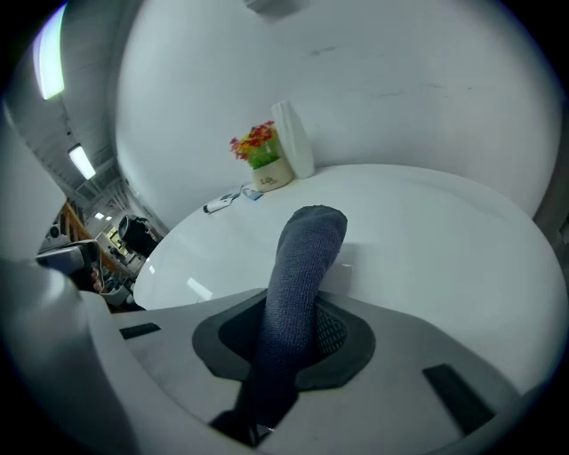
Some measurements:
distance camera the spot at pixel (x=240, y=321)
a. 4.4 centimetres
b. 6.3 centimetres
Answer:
b. 6.3 centimetres
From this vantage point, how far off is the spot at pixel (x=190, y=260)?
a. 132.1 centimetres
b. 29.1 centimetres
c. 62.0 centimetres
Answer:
b. 29.1 centimetres
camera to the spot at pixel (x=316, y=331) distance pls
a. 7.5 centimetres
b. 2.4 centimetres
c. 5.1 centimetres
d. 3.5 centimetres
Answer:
a. 7.5 centimetres
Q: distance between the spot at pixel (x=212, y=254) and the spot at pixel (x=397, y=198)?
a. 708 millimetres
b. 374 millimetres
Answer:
b. 374 millimetres
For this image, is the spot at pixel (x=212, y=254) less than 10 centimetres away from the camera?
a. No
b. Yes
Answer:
a. No
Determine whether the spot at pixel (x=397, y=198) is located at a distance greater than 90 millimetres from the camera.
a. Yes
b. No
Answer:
a. Yes
